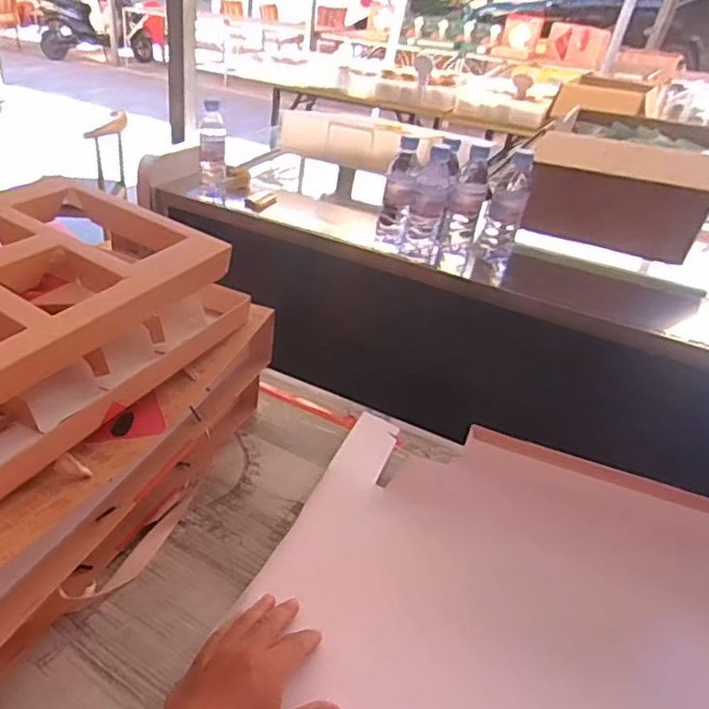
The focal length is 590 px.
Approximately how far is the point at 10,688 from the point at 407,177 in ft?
3.15

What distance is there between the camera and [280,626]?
1.603 ft

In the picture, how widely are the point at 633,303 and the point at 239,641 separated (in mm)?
953

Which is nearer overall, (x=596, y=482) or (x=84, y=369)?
(x=84, y=369)

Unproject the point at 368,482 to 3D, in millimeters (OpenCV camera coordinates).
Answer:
(10, 154, 698)

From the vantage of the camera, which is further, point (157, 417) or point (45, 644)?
point (157, 417)

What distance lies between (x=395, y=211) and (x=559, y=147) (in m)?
0.34

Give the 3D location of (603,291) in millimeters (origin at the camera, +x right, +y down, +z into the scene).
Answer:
(429, -104, 1180)

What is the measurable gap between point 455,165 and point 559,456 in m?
0.63

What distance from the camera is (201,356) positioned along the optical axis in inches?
25.20

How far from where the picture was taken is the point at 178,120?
2.53m

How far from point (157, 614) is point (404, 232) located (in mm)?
823

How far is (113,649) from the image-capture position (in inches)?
18.38

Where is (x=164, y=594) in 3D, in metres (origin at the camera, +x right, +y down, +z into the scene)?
(-0.183, 0.230, 0.523)

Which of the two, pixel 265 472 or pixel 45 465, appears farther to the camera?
pixel 265 472

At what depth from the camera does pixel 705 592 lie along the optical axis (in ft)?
2.04

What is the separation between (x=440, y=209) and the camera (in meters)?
1.11

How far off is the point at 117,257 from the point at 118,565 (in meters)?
0.30

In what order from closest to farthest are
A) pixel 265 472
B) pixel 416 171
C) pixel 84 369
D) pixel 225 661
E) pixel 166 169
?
pixel 225 661 < pixel 84 369 < pixel 265 472 < pixel 416 171 < pixel 166 169

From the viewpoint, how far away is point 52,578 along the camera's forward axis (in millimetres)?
438

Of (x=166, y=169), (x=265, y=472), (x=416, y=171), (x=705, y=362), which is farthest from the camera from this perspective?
(x=166, y=169)

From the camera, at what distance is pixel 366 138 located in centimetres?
150.7

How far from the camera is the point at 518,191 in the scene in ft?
3.59
